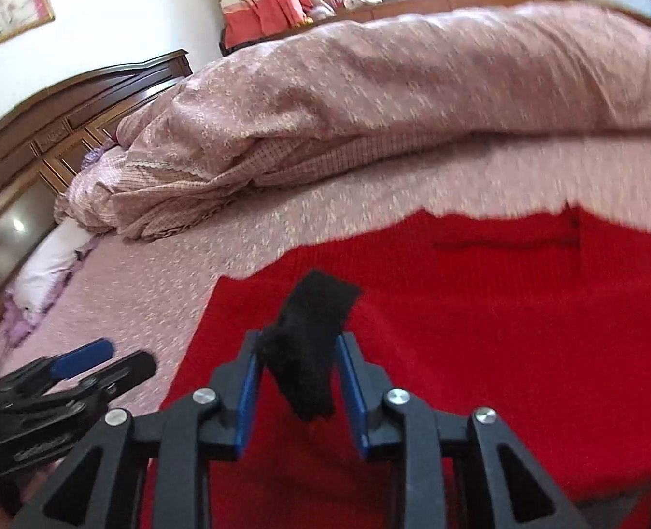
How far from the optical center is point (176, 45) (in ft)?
4.454

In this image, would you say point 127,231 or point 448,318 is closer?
point 448,318

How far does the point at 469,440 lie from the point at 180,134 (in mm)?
466

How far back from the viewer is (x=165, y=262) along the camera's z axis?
36.4 cm

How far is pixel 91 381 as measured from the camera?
0.350 feet

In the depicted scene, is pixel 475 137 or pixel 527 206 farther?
pixel 475 137

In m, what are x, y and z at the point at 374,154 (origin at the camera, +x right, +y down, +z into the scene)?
(0.059, -0.128, 0.325)

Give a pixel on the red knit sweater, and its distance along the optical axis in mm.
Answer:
(479, 345), 149 mm

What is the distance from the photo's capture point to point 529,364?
5.04 inches

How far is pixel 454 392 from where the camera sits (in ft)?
0.444

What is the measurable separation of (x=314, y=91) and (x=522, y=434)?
1.096 feet

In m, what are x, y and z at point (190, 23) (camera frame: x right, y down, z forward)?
(-0.910, -1.732, 1.409)

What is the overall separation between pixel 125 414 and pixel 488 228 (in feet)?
0.809

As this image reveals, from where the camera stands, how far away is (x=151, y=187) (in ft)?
1.318

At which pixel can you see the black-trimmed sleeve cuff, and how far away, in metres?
(313, 335), 0.159 metres

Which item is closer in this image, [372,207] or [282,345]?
[282,345]

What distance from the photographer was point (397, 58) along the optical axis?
24.8 cm

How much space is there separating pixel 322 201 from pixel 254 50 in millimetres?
280

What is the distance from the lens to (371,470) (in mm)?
118
